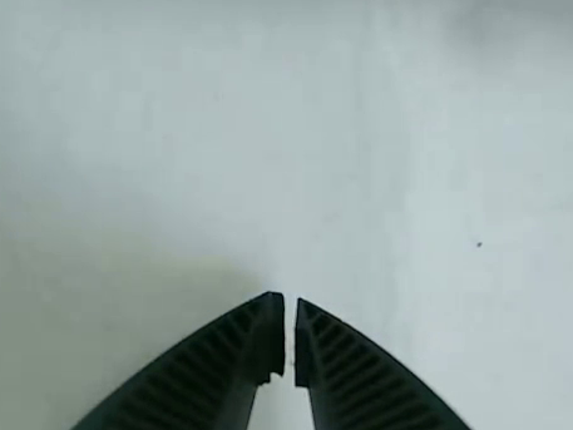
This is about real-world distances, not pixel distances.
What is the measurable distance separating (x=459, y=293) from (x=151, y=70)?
0.091 m

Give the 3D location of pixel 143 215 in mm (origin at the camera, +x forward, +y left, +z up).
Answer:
(133, 33, 0)

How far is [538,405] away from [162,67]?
12.4cm

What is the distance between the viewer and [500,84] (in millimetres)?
140

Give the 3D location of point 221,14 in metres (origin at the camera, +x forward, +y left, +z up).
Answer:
(0.135, 0.015, 0.047)

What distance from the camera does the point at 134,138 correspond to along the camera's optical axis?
0.436ft

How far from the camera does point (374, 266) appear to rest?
0.137 meters

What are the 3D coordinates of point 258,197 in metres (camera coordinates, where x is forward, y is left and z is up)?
(0.135, 0.007, 0.004)

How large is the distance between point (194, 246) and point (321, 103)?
0.046 m

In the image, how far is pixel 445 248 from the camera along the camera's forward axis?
0.454 ft

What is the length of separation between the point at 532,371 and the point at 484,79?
0.074 metres

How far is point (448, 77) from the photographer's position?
139mm

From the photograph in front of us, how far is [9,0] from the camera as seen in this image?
0.431 ft

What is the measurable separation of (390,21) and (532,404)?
102 millimetres

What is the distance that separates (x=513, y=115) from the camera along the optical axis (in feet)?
0.460

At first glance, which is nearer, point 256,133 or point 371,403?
point 371,403

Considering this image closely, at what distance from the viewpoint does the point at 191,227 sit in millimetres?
134

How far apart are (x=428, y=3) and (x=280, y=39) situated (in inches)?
1.48

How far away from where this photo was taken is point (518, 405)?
139 mm

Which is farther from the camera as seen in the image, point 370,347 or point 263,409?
point 263,409

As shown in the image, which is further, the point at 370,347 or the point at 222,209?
the point at 222,209
